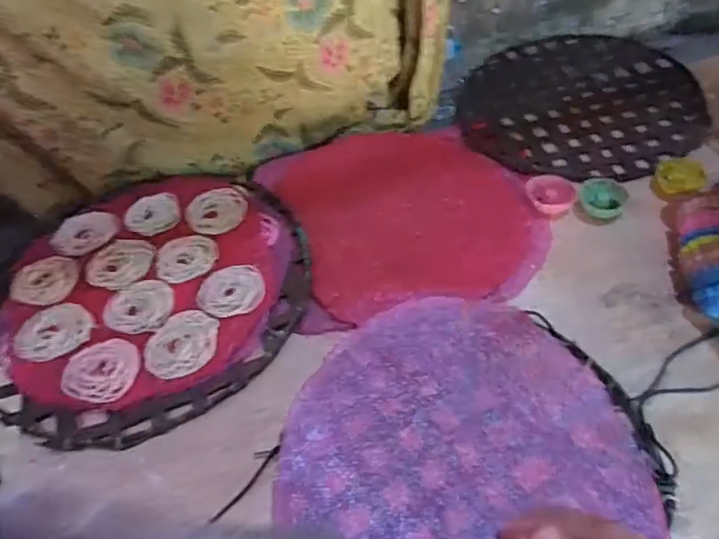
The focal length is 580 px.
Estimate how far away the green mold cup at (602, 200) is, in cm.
75.7
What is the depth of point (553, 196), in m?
0.756
